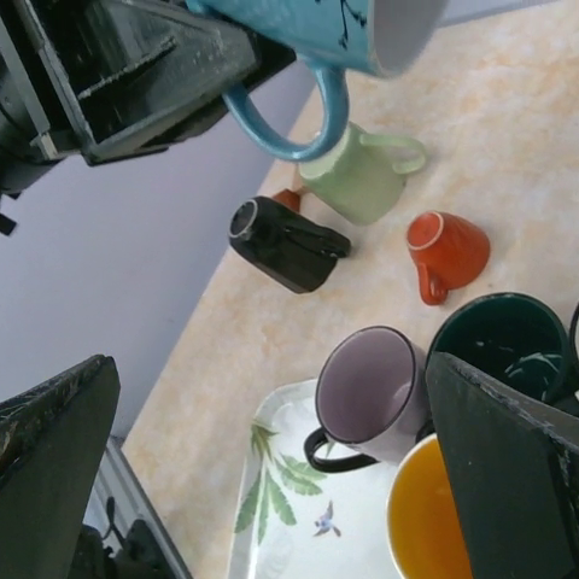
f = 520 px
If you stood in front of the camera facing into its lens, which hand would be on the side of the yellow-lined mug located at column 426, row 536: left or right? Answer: Left.
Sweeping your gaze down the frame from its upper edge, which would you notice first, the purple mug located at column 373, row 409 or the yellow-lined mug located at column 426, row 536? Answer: The purple mug.
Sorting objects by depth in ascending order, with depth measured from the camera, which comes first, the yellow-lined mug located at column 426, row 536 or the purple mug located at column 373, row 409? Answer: The yellow-lined mug.
